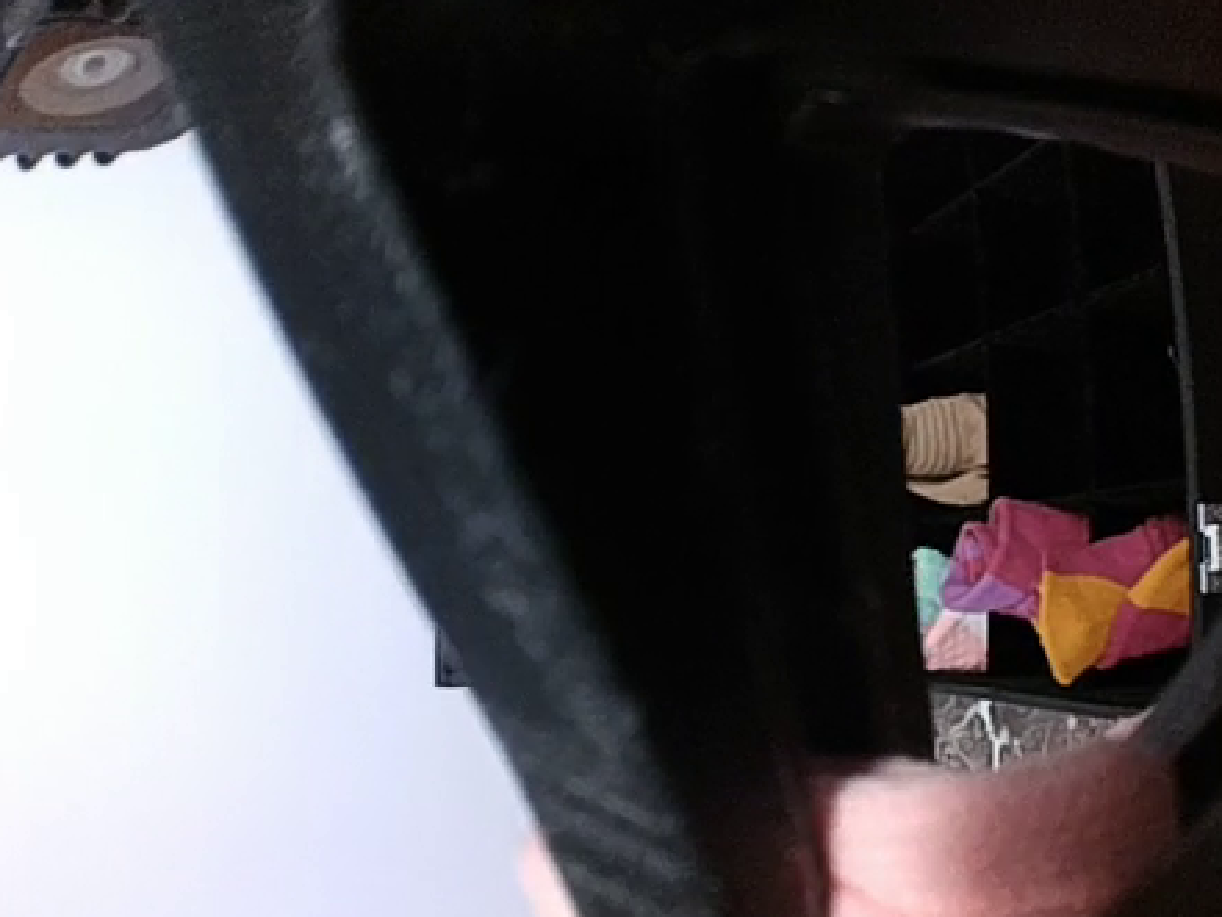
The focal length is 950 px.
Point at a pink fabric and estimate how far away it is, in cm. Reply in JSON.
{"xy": [1001, 561], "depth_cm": 38.9}
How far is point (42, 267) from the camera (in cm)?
51.8
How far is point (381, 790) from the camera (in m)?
0.556
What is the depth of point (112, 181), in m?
0.538
